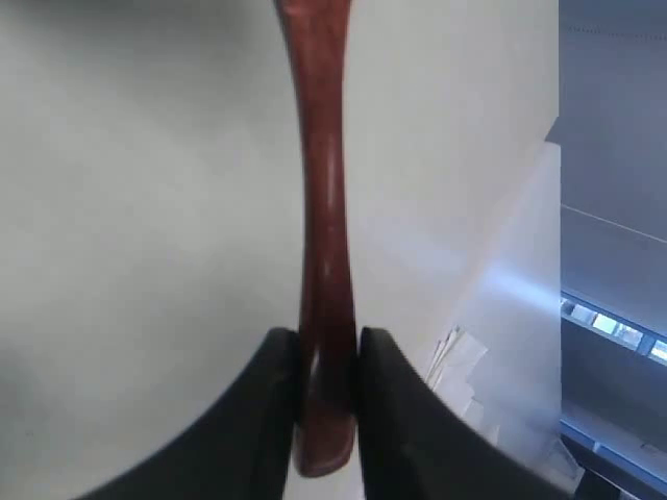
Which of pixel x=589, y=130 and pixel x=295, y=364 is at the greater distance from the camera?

pixel x=589, y=130

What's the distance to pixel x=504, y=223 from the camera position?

20.4 inches

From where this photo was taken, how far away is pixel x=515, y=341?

29.4 inches

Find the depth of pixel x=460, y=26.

12.4 inches

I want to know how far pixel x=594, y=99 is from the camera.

40.0 inches

